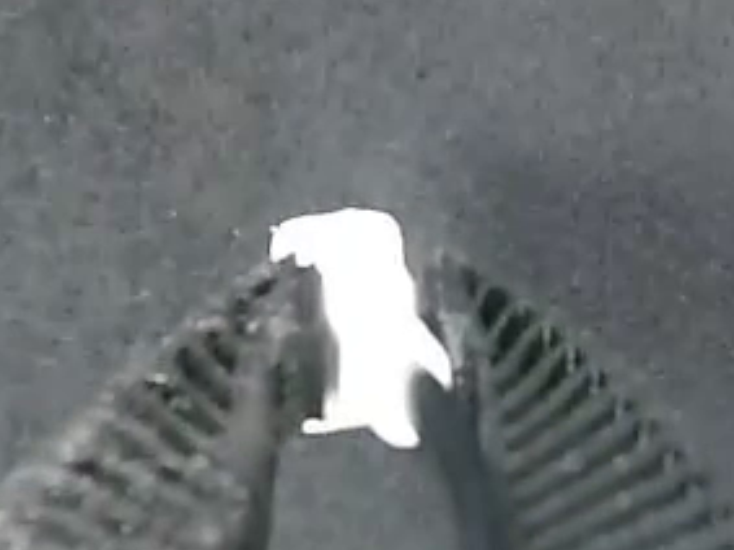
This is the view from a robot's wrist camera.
* **point column 278, row 325 → point column 14, row 50 length (millimetres):** 77
* **farther from camera (point column 276, row 58 vs point column 278, row 325):** point column 276, row 58
* **shallower of point column 431, row 239 and point column 338, row 374:** point column 338, row 374
* **point column 1, row 439 range from camera (millimetres):** 174
